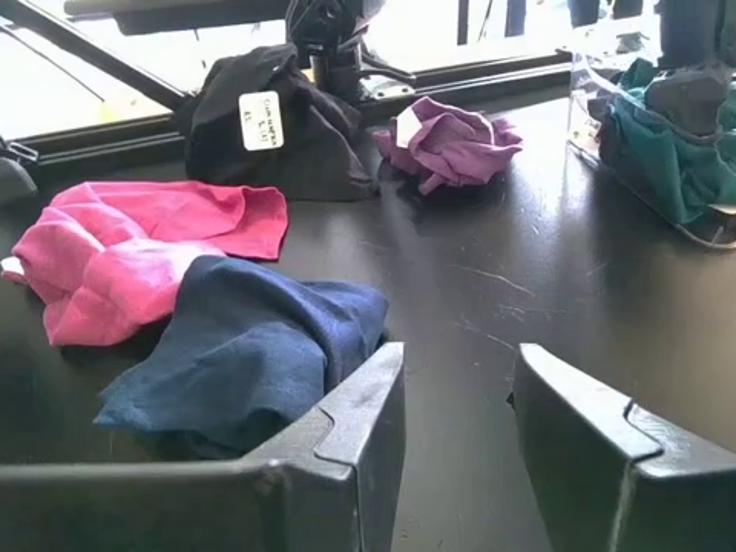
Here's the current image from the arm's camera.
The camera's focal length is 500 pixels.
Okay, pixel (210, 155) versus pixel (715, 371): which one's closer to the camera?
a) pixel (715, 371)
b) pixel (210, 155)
a) pixel (715, 371)
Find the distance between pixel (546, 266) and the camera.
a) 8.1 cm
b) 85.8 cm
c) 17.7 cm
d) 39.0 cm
d) 39.0 cm
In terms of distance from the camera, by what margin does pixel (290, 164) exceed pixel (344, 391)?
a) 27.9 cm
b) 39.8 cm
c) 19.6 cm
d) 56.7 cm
b) 39.8 cm
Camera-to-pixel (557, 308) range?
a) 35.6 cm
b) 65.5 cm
a) 35.6 cm
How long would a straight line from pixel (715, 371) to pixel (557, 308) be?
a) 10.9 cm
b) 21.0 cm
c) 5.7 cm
a) 10.9 cm
